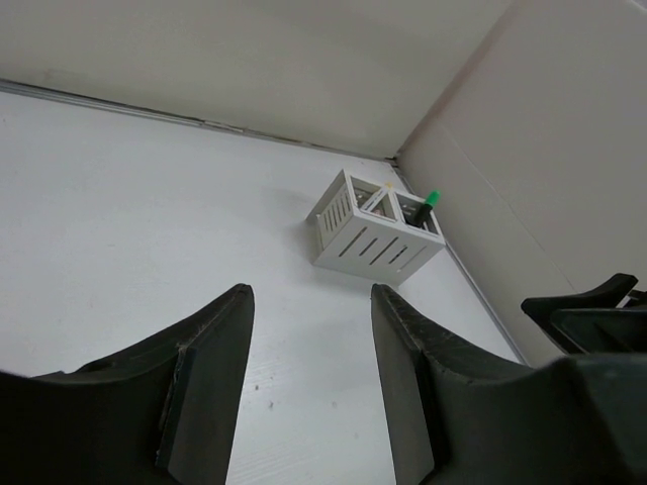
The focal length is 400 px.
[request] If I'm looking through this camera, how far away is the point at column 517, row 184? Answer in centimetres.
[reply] 84.9 cm.
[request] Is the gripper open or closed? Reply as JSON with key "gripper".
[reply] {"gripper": "open"}
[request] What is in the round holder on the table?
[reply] The holder is actually rectangular, and it has a dark item with a green end in it.
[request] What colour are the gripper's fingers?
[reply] The gripper's fingers are black.
